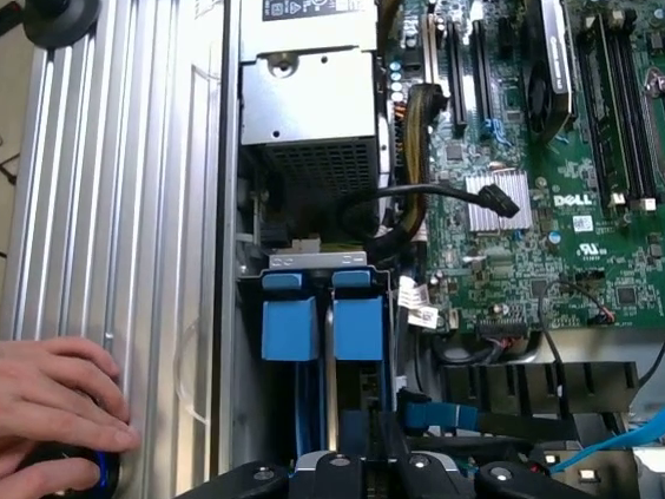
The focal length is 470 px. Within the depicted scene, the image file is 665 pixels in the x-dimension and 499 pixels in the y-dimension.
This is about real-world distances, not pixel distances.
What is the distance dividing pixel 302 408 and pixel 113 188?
11.64 inches

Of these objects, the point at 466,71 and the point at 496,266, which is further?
the point at 466,71

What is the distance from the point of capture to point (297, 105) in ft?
0.722

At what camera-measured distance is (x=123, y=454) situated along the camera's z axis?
36.5 cm

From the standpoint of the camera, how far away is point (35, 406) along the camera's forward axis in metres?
0.308

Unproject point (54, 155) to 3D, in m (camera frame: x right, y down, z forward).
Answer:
(-0.257, -0.087, 0.428)

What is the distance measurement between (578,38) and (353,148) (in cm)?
25.8

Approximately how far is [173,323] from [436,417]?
0.283m

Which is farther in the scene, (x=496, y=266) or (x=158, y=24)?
(x=158, y=24)

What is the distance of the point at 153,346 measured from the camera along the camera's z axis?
0.381m

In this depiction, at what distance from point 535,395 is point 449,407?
119 mm

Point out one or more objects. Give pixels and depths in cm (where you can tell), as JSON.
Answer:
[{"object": "ribbed case wall", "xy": [113, 199], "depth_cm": 41.3}, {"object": "power-supply box", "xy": [314, 81], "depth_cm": 22.2}, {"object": "black cable", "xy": [495, 199]}, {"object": "disk", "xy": [359, 323], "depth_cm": 20.5}]

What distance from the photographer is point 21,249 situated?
1.347ft

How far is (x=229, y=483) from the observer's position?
0.095 metres

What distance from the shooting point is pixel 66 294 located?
0.400 metres

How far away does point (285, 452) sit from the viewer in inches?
9.73

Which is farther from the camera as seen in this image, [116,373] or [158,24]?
[158,24]

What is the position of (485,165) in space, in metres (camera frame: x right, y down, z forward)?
(0.118, -0.064, 0.356)
